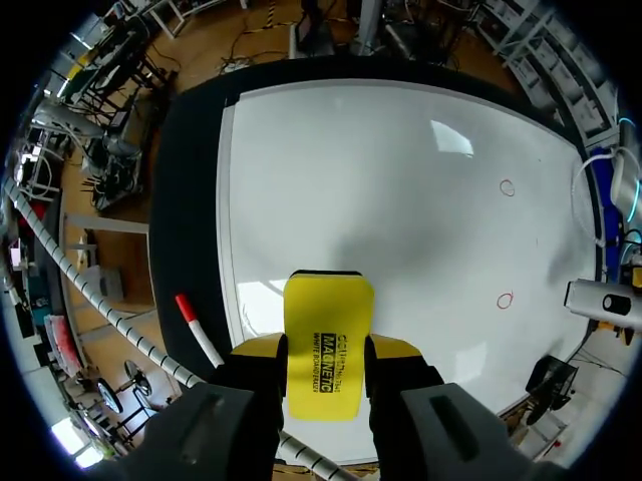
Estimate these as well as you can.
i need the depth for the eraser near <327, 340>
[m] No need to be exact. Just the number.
0.10
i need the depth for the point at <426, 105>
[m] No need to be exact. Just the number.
0.22
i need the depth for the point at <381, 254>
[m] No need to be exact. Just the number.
0.21
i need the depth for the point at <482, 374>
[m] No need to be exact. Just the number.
0.21
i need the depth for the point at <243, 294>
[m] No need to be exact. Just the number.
0.22
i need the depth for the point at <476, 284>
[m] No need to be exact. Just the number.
0.21
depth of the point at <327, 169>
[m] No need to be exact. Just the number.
0.22
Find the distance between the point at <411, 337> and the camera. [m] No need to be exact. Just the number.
0.21
